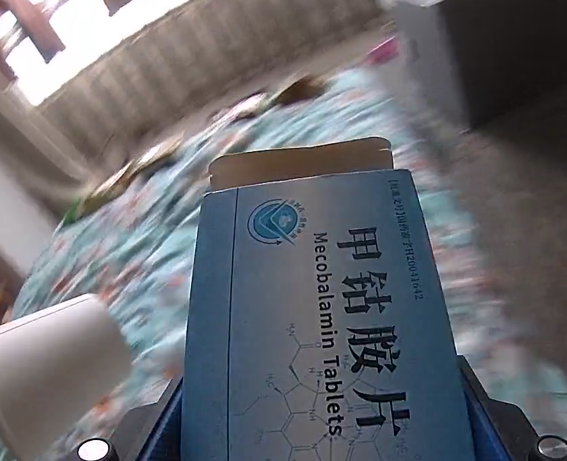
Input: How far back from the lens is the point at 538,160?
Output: approx. 923 millimetres
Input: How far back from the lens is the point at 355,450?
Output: approx. 82 millimetres
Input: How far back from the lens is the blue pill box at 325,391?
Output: approx. 92 millimetres
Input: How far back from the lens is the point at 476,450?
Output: approx. 79 millimetres
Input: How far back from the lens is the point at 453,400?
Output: approx. 85 millimetres
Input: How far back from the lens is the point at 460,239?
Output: approx. 263 millimetres
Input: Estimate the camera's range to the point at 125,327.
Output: approx. 352 millimetres
